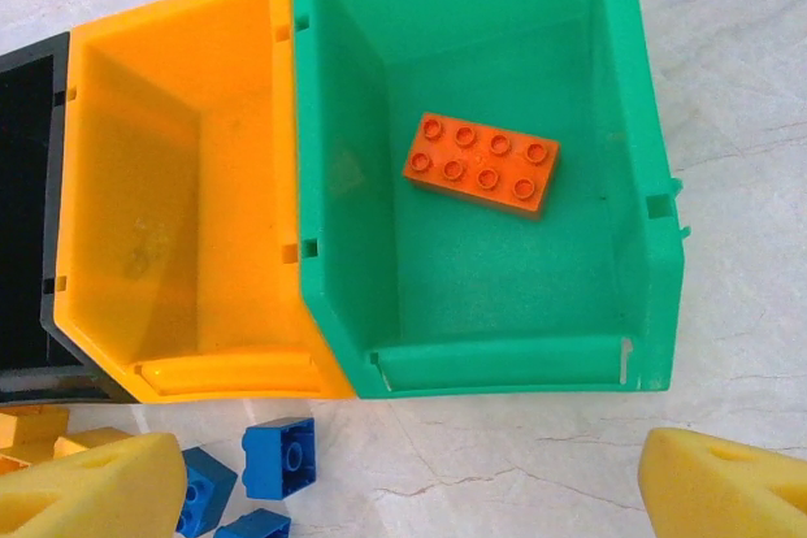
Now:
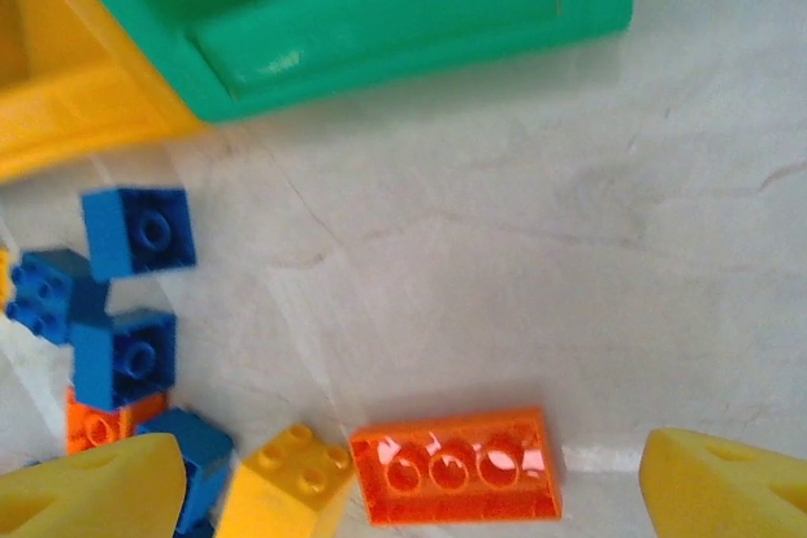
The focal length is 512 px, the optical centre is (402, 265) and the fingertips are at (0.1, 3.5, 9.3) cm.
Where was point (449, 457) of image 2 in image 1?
out of view
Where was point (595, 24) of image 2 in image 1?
[646, 388]
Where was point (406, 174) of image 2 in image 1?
[496, 437]
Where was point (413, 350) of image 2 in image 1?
out of view
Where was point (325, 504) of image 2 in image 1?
out of view
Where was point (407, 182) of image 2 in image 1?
[497, 443]
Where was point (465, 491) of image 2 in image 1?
out of view
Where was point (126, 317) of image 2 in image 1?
[254, 522]
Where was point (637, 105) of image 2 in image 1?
[668, 418]
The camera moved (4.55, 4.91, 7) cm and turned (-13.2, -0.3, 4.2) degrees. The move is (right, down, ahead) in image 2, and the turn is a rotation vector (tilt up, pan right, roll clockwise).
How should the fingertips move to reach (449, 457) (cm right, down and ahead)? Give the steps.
In image 1: out of view, so can't triangulate
Depth by eye ≈ 15.9 cm
Right of the camera = (x - centre x) × depth / focal length = (449 - 402) × 15.9 / 512 = 1.5 cm
Down from the camera = (y - centre y) × depth / focal length = (457 - 265) × 15.9 / 512 = 6.0 cm
From the fingertips = (right, down, depth) - fingertips = (1.5, 6.0, 15.9) - (0.1, 3.5, 9.3) = (1.4, 2.5, 6.6) cm
Would the fingertips close on that exact spot? no
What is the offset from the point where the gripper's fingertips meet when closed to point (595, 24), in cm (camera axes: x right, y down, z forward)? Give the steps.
In image 1: (646, 388)
Lens distortion: small
Without the rotation = (646, 388) rotated by (13.2, 0.3, -4.2) degrees = (647, 250)
Shift in y = 250 - 24 = 226 px
Pixels from centre = 250 - 265 = -15 px
Depth = (focal length × move down - pixels from centre × move ahead) / shift = (512 × 4.91 - (-15) × 7) / 226 = (2513.92 - (-105)) / 226 = 2618.92 / 226 = 11.6 cm
Right of the camera = (x - centre x) × depth / focal length = (595 - 402) × 11.6 / 512 = 4.4 cm
Down from the camera = (y - centre y) × depth / focal length = (24 - 265) × 11.6 / 512 = -5.5 cm
From the fingertips = (right, down, depth) - fingertips = (4.4, -5.5, 11.6) - (0.1, 3.5, 9.3) = (4.3, -9.0, 2.3) cm
Would the fingertips close on that exact spot? no
